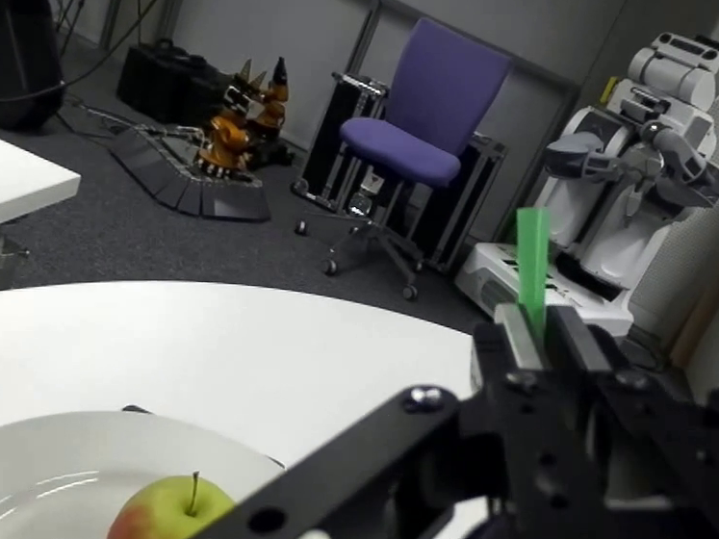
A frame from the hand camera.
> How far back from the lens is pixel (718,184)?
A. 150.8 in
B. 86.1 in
B.
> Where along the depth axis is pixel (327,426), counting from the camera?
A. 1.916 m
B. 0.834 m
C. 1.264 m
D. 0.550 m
D.
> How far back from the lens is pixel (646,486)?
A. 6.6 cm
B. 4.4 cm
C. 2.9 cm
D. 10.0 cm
D.
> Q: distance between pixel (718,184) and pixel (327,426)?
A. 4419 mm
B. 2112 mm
B.
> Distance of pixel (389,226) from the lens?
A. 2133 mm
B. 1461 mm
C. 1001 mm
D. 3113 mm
D.
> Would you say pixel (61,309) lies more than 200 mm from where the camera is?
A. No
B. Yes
B.
